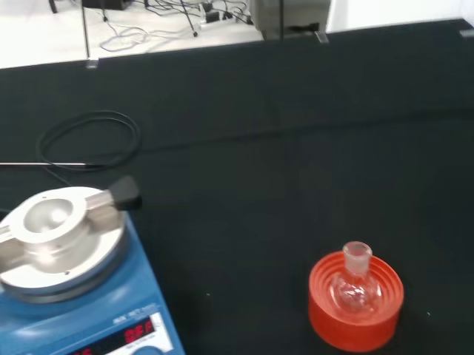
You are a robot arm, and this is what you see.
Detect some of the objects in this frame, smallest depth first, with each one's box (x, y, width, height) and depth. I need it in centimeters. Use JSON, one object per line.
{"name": "orange flask stand", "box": [309, 251, 95, 102], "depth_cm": 45.1}
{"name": "blue hotplate stirrer", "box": [0, 178, 184, 177], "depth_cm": 45.5}
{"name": "glass round-bottom flask", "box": [330, 242, 52, 77], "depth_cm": 46.5}
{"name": "black coiled cable", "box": [36, 110, 105, 62], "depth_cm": 76.8}

